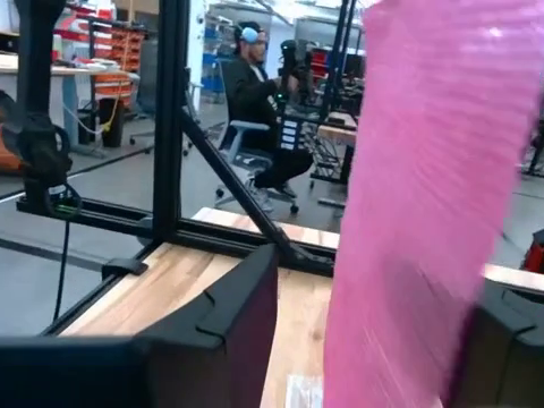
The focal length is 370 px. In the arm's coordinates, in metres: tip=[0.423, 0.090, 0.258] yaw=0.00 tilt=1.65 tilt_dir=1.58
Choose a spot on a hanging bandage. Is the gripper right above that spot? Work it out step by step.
Hanging bandage: pixel (428, 194)
Where the gripper would land: below the image
Offset right in the image ≈ 0.012 m
Offset up in the image ≈ -0.023 m (measured in the arm's xy plane; from this camera angle, the point appears above the landing spot)
Image right, in the arm's axes = (cos(yaw), sin(yaw)) = (cos(0.00), sin(0.00)) = (1.000, 0.000)
Image up, in the arm's axes = (-sin(yaw), cos(yaw)) = (0.000, 1.000)
Move = offset right × image right + offset up × image up = 0.012 × (1.000, 0.000) + (-0.023) × (0.000, 1.000) = (0.012, -0.023) m
Goal = tip + move = (0.423, 0.090) + (0.012, -0.023) = (0.435, 0.067) m
Length of the move = √(0.012² + (-0.023)²) = 0.026 m
Lined up (within 0.02 m)? 0.026 ≥ 0.02, so no
